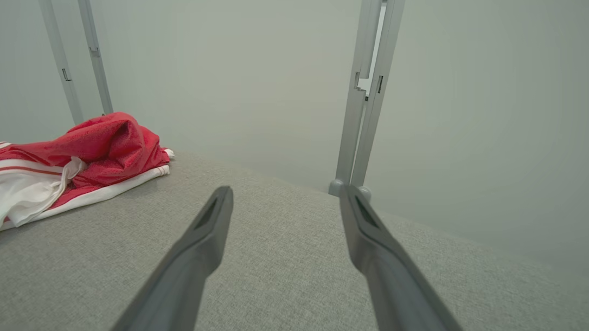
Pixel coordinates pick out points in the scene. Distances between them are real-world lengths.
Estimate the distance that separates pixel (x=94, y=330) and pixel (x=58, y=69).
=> Close to 44.5 inches.
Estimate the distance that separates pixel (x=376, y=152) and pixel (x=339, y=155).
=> Close to 3.5 inches.
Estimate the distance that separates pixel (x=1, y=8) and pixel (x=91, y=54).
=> Close to 11.6 inches.
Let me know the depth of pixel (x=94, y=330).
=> Roughly 7.0 inches from the viewpoint.
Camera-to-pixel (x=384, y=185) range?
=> 25.7 inches from the camera.
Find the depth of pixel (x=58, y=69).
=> Depth: 35.7 inches.
